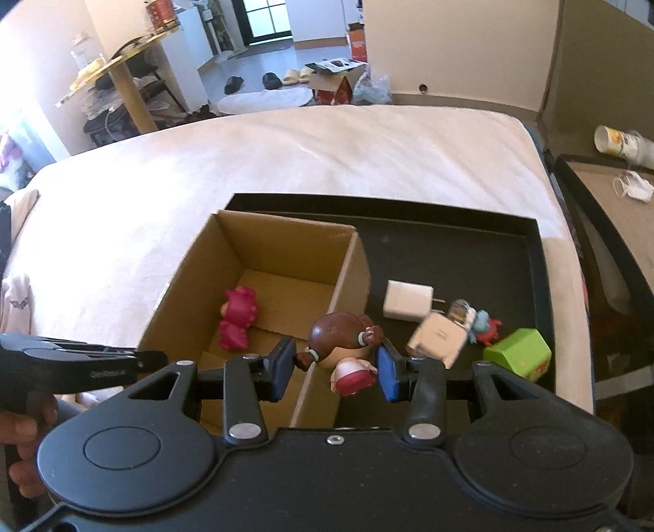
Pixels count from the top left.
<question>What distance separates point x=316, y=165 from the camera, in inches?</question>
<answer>18.3</answer>
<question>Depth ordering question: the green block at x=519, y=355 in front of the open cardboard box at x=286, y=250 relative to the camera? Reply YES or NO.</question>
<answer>YES</answer>
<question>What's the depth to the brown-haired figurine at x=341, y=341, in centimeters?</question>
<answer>12.8</answer>
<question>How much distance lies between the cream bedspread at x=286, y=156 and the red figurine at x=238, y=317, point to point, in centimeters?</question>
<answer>31.9</answer>
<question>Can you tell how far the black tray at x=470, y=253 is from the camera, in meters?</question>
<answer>0.332</answer>
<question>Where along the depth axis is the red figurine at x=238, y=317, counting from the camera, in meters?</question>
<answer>0.281</answer>
